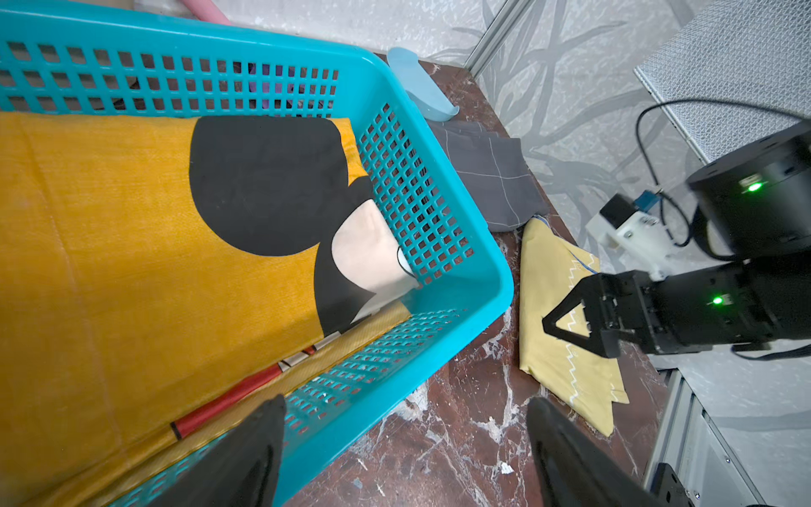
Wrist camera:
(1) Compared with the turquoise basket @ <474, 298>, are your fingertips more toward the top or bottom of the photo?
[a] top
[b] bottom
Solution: [b] bottom
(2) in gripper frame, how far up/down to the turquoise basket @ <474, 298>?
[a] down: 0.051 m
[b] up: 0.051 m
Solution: [a] down: 0.051 m
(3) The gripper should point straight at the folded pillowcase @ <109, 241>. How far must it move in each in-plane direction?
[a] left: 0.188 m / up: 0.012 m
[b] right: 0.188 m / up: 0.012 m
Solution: [a] left: 0.188 m / up: 0.012 m
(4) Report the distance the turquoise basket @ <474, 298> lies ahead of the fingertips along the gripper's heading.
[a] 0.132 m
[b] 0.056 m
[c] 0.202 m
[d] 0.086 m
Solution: [a] 0.132 m
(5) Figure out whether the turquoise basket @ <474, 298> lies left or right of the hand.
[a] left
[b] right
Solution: [b] right
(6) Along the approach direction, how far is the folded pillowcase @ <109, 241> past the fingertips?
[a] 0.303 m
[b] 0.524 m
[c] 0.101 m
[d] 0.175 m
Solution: [c] 0.101 m
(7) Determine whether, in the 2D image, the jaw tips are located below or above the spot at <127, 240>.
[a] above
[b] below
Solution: [b] below
